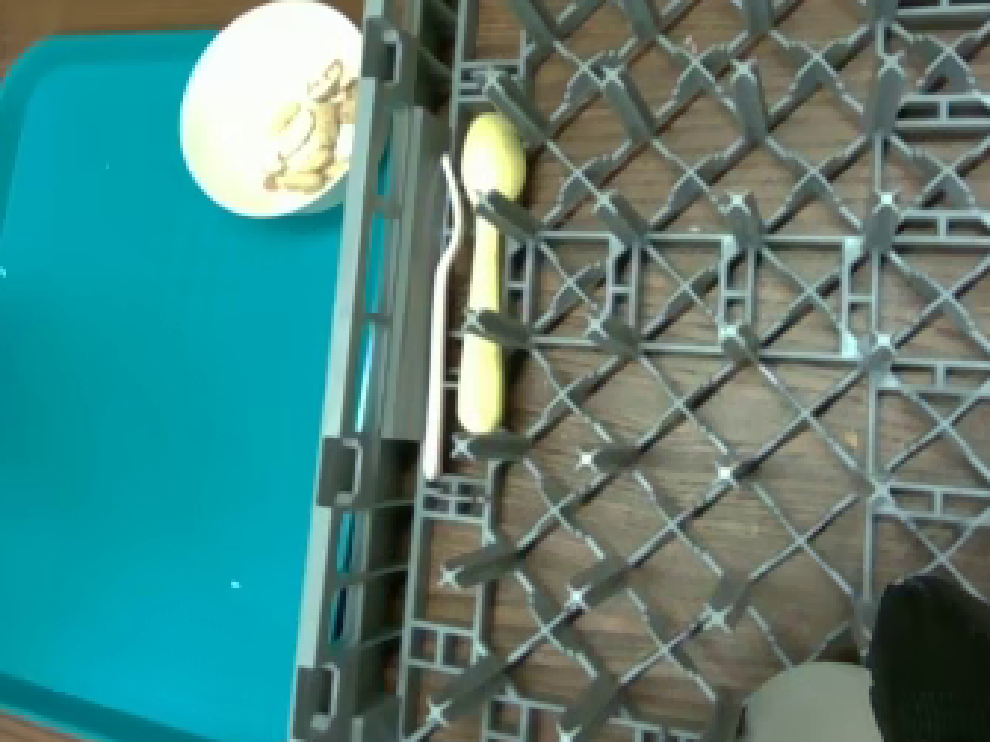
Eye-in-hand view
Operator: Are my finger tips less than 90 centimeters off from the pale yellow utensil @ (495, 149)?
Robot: Yep.
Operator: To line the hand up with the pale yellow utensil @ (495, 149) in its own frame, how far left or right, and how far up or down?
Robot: Right by 3.2 centimeters / down by 6.8 centimeters.
